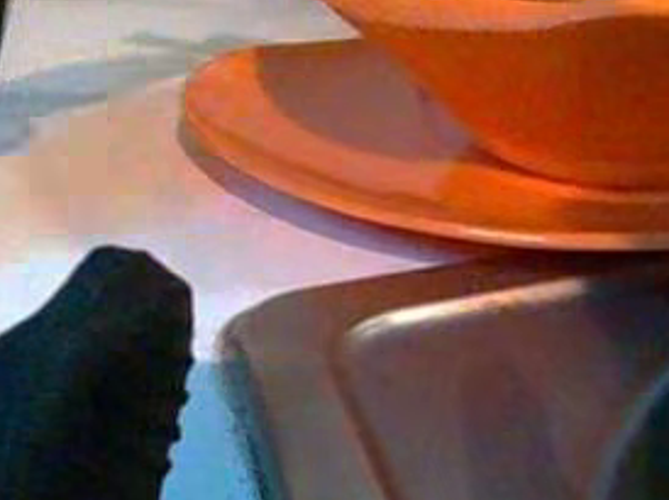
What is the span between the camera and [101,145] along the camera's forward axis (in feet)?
1.12

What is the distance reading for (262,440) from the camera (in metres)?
0.19

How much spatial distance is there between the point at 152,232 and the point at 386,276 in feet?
0.25

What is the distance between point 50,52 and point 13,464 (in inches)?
16.55

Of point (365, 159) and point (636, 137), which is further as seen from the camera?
point (365, 159)

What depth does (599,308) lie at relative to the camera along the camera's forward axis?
221 mm

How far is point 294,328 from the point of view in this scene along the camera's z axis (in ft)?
0.72

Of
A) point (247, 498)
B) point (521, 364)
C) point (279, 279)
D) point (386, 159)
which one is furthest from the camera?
point (386, 159)

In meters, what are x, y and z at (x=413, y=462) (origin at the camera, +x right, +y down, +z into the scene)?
(0.014, 0.039, 0.179)

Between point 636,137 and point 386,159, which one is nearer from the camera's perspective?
point 636,137

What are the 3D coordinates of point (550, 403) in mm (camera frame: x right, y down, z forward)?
(43, 31, 194)

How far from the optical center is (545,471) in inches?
6.99

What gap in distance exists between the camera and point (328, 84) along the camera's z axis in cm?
33.4

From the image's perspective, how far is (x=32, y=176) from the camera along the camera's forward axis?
320 millimetres

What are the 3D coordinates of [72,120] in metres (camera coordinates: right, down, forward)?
(-0.096, -0.048, 0.369)

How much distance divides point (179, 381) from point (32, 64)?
0.38m

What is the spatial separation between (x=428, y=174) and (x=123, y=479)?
0.20 m

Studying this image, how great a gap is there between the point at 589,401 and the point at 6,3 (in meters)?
0.51

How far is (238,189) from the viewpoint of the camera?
11.63 inches

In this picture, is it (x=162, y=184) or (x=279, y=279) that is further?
(x=162, y=184)

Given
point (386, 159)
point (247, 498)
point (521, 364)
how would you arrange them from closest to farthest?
1. point (247, 498)
2. point (521, 364)
3. point (386, 159)

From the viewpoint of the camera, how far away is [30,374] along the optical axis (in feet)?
0.25

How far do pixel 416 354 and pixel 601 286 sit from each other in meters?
0.05
